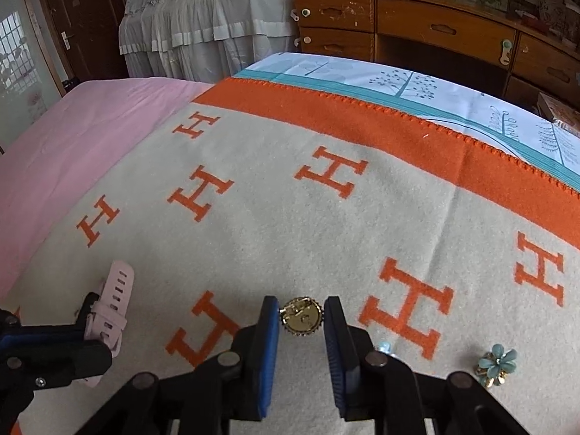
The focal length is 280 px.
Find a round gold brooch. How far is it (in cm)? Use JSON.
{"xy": [300, 316], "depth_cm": 12.4}
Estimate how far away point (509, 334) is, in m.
0.120
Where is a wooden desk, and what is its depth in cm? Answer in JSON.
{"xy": [438, 33], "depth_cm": 67.9}
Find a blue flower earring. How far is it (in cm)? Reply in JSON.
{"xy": [496, 363], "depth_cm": 10.3}
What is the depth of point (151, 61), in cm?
142.7
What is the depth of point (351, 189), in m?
0.197
